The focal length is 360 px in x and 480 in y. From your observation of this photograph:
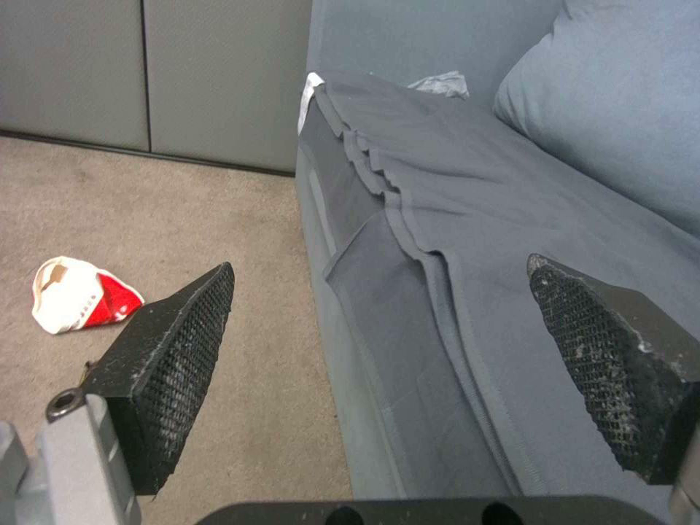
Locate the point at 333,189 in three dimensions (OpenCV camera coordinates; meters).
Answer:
(-0.021, -0.072, 0.458)

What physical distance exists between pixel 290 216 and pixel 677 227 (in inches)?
30.85

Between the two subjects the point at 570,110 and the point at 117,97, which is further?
the point at 117,97

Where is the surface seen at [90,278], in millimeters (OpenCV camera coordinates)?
(-454, 19, 616)

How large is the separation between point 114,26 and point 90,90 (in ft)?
0.516

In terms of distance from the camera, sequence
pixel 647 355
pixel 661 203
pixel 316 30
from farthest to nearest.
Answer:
pixel 316 30 → pixel 661 203 → pixel 647 355

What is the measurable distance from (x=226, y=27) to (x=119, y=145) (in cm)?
41.5

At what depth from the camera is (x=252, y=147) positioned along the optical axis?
1.100 metres

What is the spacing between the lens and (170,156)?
1.065 metres

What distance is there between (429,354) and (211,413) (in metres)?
0.416

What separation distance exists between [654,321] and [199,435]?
21.20 inches

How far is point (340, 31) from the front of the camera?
31.40 inches

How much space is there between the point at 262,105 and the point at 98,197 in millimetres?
460

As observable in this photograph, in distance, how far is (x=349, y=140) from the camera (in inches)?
16.82

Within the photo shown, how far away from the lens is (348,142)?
0.426m

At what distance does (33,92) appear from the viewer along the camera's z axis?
929 mm

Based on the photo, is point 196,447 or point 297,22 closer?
point 196,447

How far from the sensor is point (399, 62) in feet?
2.762

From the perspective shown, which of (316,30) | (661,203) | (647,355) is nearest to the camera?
(647,355)

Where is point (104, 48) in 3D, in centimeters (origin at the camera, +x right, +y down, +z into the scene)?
(-63.2, -41.6, 90.4)

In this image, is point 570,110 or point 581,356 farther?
point 570,110

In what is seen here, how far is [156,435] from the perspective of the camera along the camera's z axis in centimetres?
7.9

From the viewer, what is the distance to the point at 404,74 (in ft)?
2.804
